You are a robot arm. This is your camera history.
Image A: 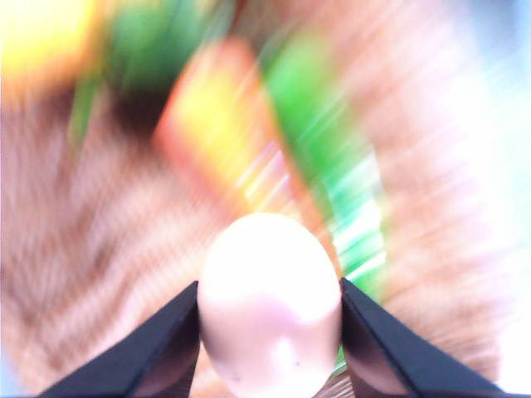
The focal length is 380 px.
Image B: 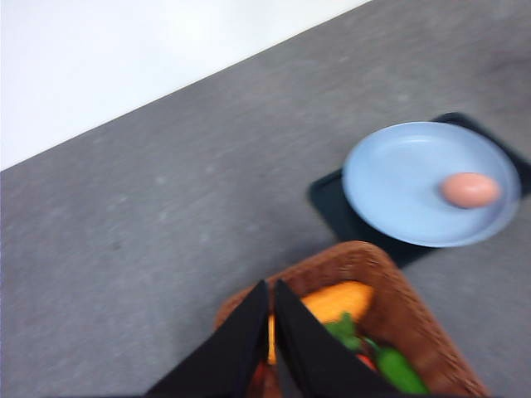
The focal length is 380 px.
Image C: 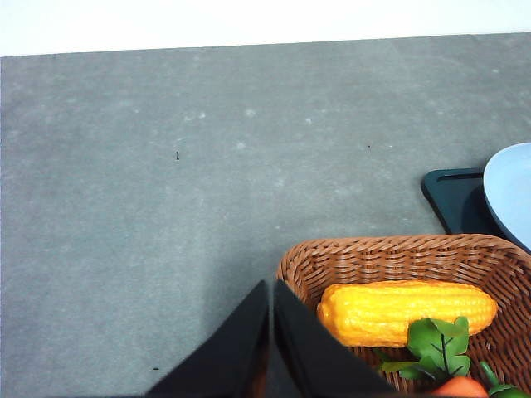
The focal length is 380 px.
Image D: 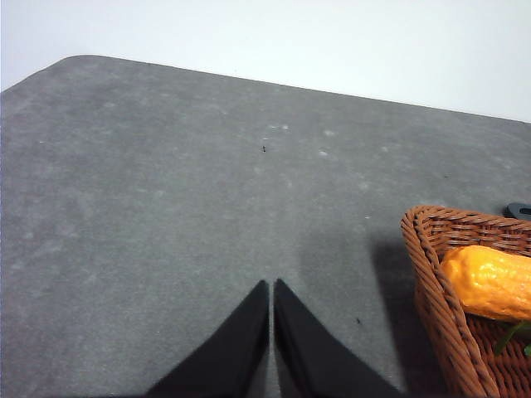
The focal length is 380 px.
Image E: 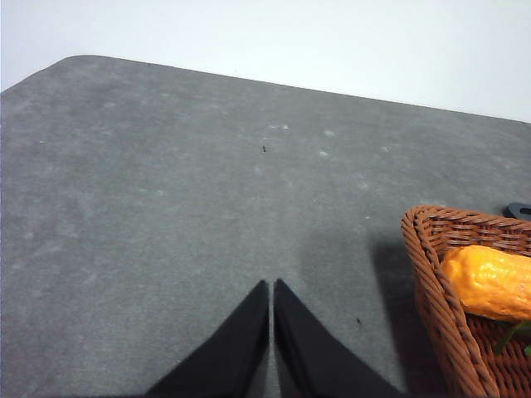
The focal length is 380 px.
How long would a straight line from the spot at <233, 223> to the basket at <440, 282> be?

~184 mm

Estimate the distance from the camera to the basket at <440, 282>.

~223 mm

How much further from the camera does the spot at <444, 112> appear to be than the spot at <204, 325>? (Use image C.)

~217 mm

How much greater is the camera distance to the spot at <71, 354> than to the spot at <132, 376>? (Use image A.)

~123 mm

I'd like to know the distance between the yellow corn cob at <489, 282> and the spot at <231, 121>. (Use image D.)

~395 mm

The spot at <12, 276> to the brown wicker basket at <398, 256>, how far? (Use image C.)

~342 mm

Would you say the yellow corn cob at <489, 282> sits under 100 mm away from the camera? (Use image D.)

Nope

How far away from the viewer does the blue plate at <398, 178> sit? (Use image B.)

~535 mm

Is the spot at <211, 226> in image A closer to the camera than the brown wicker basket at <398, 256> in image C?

Yep

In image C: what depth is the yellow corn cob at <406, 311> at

~263 mm

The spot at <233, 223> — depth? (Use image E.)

~345 mm

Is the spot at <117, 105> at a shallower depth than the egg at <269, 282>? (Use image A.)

Nope

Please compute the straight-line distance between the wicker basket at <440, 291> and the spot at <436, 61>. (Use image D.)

~619 mm

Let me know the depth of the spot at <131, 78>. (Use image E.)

~618 mm

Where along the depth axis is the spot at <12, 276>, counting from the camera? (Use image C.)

~345 mm

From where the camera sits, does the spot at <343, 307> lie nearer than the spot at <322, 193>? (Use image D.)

Yep

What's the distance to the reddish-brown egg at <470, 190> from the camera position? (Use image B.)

~465 mm

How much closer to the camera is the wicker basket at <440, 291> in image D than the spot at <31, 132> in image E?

207 mm

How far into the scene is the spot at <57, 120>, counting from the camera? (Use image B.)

~685 mm

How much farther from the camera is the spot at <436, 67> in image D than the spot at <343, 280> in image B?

281 mm

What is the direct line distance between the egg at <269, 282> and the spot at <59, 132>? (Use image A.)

~154 mm

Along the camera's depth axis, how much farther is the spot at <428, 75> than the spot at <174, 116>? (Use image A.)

~32 mm

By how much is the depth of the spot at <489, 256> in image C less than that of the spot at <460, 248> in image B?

163 mm

